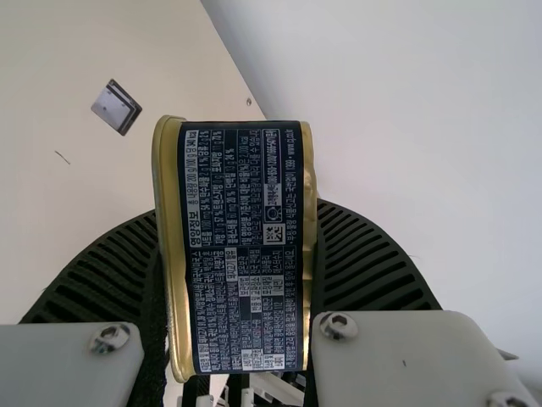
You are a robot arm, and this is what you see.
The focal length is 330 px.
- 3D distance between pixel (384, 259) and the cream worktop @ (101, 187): 46.4 centimetres.
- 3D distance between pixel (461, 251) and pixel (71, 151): 92.4 centimetres.
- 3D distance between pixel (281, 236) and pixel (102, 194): 44.6 centimetres.
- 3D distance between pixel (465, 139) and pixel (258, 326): 62.4 centimetres.
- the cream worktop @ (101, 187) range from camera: 46.8 centimetres.
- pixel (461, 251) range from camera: 88.6 centimetres.
